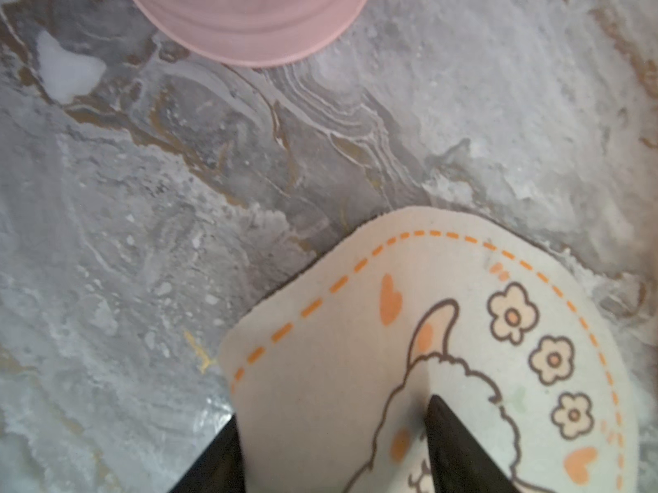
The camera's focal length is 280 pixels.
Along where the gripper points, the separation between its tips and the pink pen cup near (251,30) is 4 cm.
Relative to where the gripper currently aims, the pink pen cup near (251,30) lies 3 cm left and 11 cm up.
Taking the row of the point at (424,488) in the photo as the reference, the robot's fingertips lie above it.
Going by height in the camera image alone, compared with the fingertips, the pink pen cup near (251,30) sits higher.
